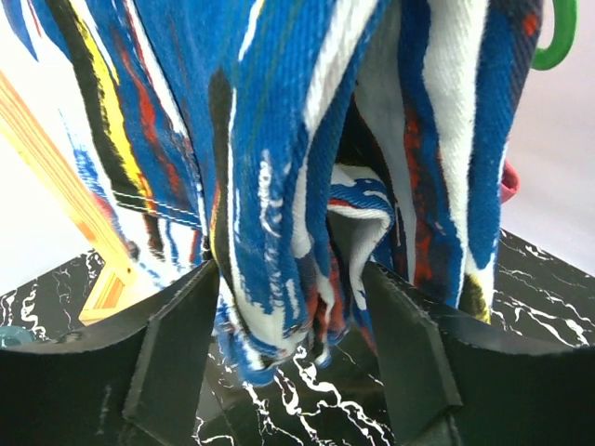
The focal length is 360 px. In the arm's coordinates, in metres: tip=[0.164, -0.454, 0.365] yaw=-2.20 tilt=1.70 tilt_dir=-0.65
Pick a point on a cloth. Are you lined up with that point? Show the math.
Cloth: pixel (296, 141)
Spot straight below the gripper: below the picture
Offset right in the picture: about 0.013 m
Offset up in the picture: about -0.034 m, after correcting for the viewing angle (in raw pixels, the point is above the landing spot)
Picture right, in the arm's axes = (cos(yaw), sin(yaw)) = (cos(-2.20), sin(-2.20)) = (-0.589, -0.808)
Picture up, in the arm's axes = (-sin(yaw), cos(yaw)) = (0.808, -0.589)
Move = offset right * picture right + offset up * picture up = 0.013 * (-0.589, -0.808) + (-0.034) * (0.808, -0.589) = (-0.035, 0.010) m
Goal = tip + move = (0.164, -0.454) + (-0.035, 0.010) = (0.129, -0.444) m
Distance to move = sqrt((-0.035)^2 + 0.010^2) = 0.036 m
Lined up (within 0.02 m)? 0.036 >= 0.02, so no
